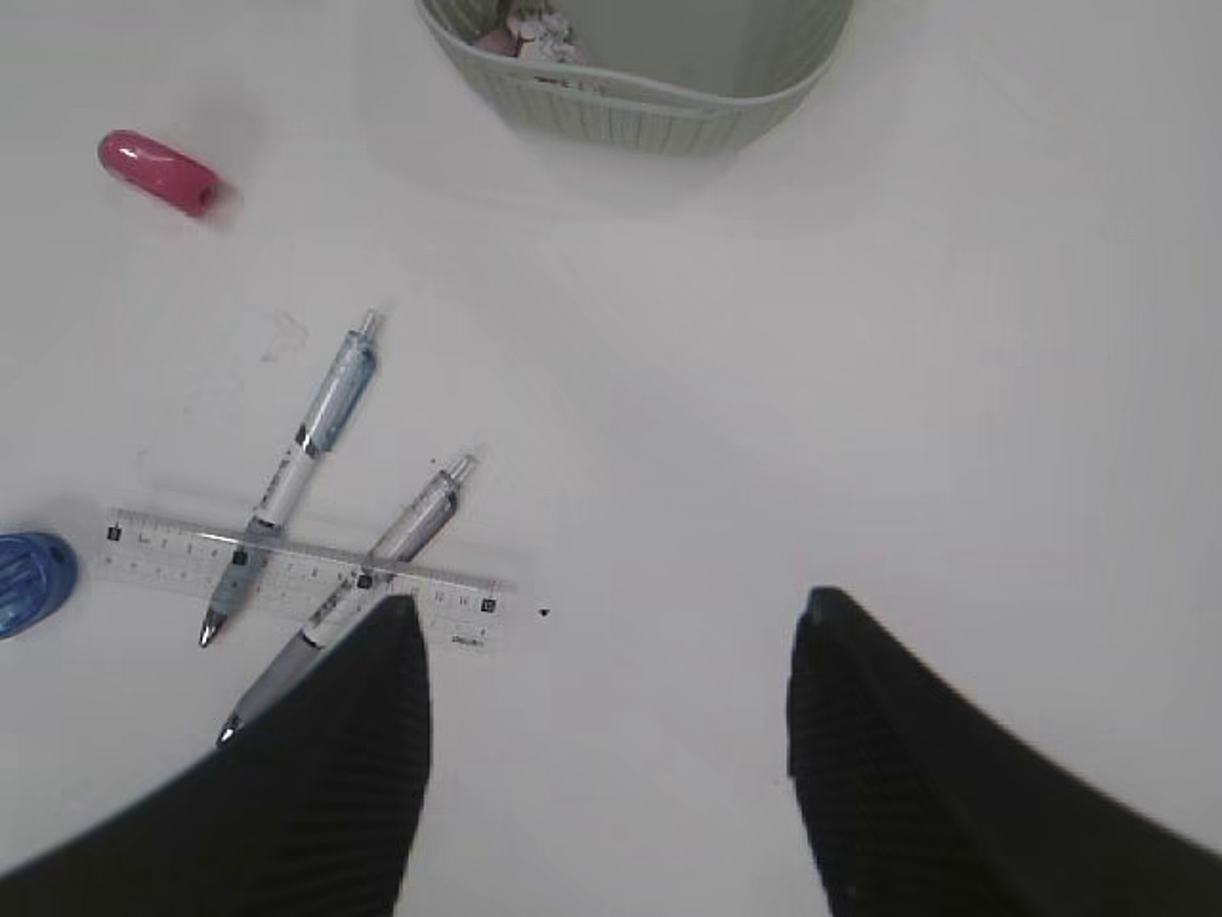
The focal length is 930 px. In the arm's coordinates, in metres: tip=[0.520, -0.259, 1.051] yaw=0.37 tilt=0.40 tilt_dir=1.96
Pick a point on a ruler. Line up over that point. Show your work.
Ruler: at (149, 553)
Going straight down, the gripper lands at: (597, 466)
Offset right in the picture: about -0.177 m
Offset up in the picture: about -0.033 m
Picture right, in the arm's axes = (cos(yaw), sin(yaw)) = (cos(0.37), sin(0.37)) = (0.932, 0.362)
Picture up, in the arm's axes = (-sin(yaw), cos(yaw)) = (-0.362, 0.932)
Move = offset right * picture right + offset up * picture up = -0.177 * (0.932, 0.362) + (-0.033) * (-0.362, 0.932) = (-0.153, -0.095) m
Target = tip + move = (0.520, -0.259) + (-0.153, -0.095) = (0.367, -0.354) m
Distance to move = sqrt((-0.153)^2 + (-0.095)^2) = 0.180 m
Lined up before moving (within 0.02 m)? 0.180 >= 0.02, so no
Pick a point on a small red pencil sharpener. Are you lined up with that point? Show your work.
Small red pencil sharpener: at (184, 182)
Going straight down, the gripper lands at: (597, 466)
Offset right in the picture: about -0.160 m
Offset up in the picture: about 0.113 m
Picture right, in the arm's axes = (cos(yaw), sin(yaw)) = (cos(0.37), sin(0.37)) = (0.932, 0.362)
Picture up, in the arm's axes = (-sin(yaw), cos(yaw)) = (-0.362, 0.932)
Move = offset right * picture right + offset up * picture up = -0.160 * (0.932, 0.362) + 0.113 * (-0.362, 0.932) = (-0.190, 0.047) m
Target = tip + move = (0.520, -0.259) + (-0.190, 0.047) = (0.330, -0.212) m
Distance to move = sqrt((-0.190)^2 + 0.047^2) = 0.196 m
Lined up (within 0.02 m)? 0.196 >= 0.02, so no
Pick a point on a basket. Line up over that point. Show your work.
Basket: at (694, 75)
Going straight down, the gripper lands at: (597, 466)
Offset right in the picture: about 0.041 m
Offset up in the picture: about 0.164 m
Picture right, in the arm's axes = (cos(yaw), sin(yaw)) = (cos(0.37), sin(0.37)) = (0.932, 0.362)
Picture up, in the arm's axes = (-sin(yaw), cos(yaw)) = (-0.362, 0.932)
Move = offset right * picture right + offset up * picture up = 0.041 * (0.932, 0.362) + 0.164 * (-0.362, 0.932) = (-0.021, 0.168) m
Target = tip + move = (0.520, -0.259) + (-0.021, 0.168) = (0.499, -0.091) m
Distance to move = sqrt((-0.021)^2 + 0.168^2) = 0.169 m
Lined up before moving (within 0.02 m)? 0.169 >= 0.02, so no
